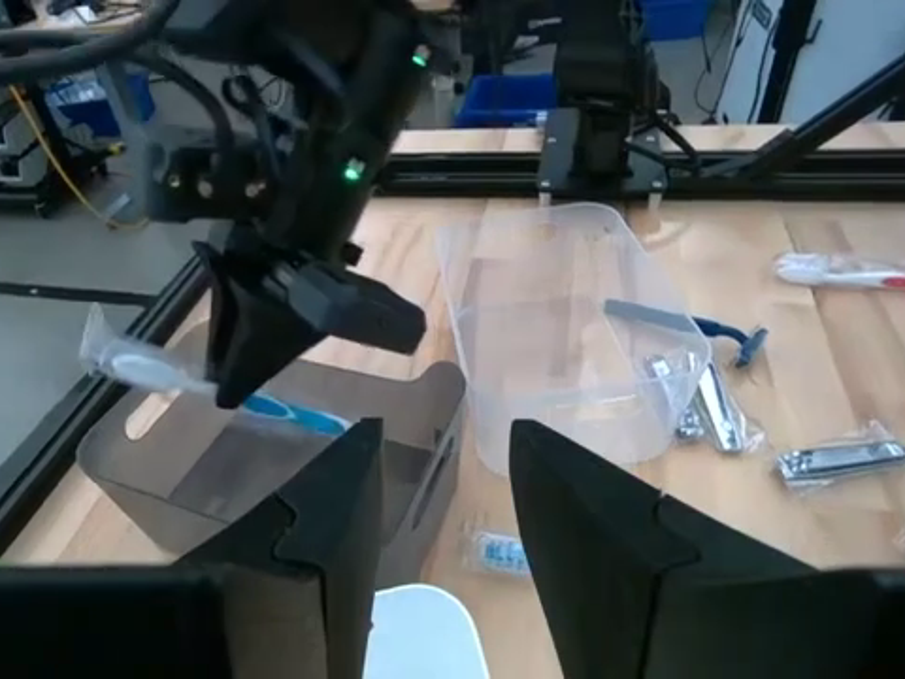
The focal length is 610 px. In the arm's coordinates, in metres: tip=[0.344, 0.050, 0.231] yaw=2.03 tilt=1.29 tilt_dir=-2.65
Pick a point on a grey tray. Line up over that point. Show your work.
Grey tray: pixel (419, 425)
Where the gripper would land: below the picture
Gap right in the picture: about -0.017 m
Gap up in the picture: about 0.209 m
Picture right, in the arm's axes = (cos(yaw), sin(yaw)) = (cos(2.03), sin(2.03)) = (-0.443, 0.896)
Picture up, in the arm's axes = (-sin(yaw), cos(yaw)) = (-0.896, -0.443)
Move = gap right * picture right + gap up * picture up = -0.017 * (-0.443, 0.896) + 0.209 * (-0.896, -0.443) = (-0.180, -0.108) m
Target = tip + move = (0.344, 0.050) + (-0.180, -0.108) = (0.164, -0.058) m
Distance to move = sqrt((-0.180)^2 + (-0.108)^2) = 0.210 m
Lined up already (within 0.02 m)? 0.210 >= 0.02, so no
